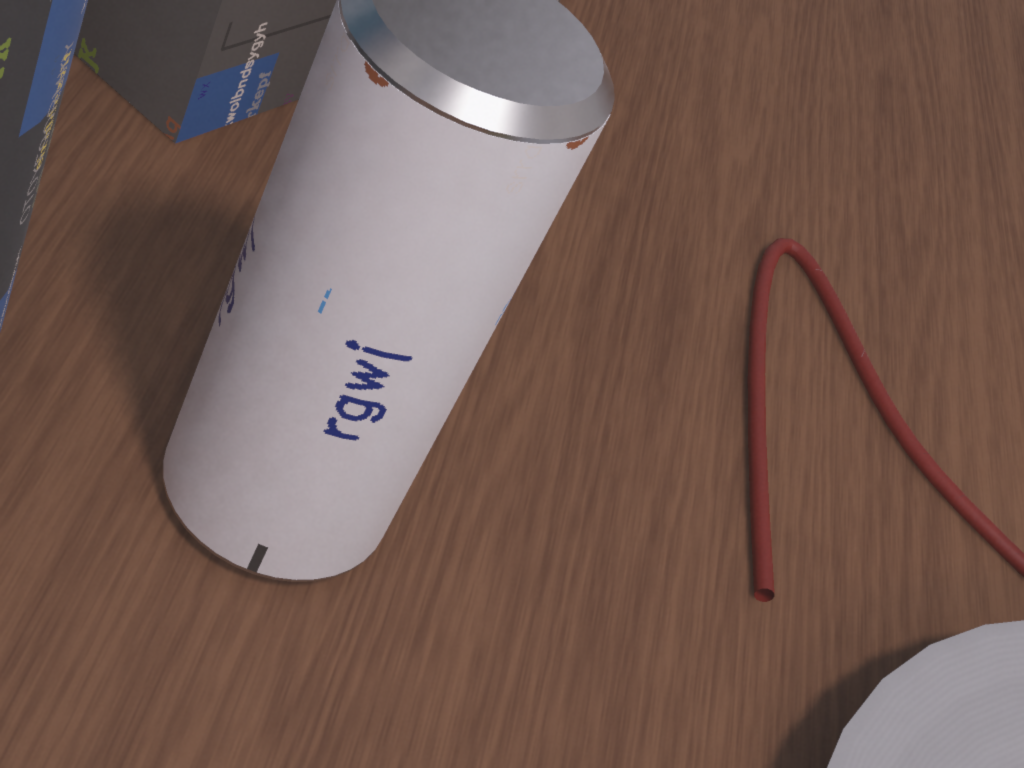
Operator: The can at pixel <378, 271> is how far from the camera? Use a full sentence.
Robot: From the look of it, the can at pixel <378, 271> is 29.4 centimetres from the camera.
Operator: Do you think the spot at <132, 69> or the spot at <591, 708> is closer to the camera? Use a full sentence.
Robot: Of the spot at <591, 708> and the spot at <132, 69>, the one nearer the lens is the spot at <591, 708>.
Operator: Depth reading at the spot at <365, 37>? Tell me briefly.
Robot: The spot at <365, 37> sits 27.5 centimetres from the camera.
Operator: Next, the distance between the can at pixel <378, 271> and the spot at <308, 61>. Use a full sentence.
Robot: Between the can at pixel <378, 271> and the spot at <308, 61>, the distance is 20.0 centimetres.
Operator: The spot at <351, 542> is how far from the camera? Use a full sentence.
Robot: From the look of it, the spot at <351, 542> is 35.0 centimetres from the camera.
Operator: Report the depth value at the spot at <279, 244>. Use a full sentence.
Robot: The estimated depth of the spot at <279, 244> from the camera is 30.4 centimetres.
